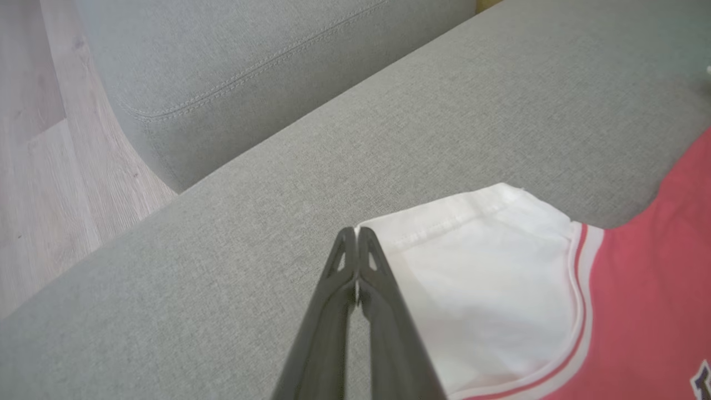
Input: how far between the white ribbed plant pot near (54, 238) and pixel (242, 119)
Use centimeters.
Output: white ribbed plant pot not found
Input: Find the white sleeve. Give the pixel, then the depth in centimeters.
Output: (500, 267), 14.4 centimeters
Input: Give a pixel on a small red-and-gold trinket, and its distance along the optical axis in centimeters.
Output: not in view
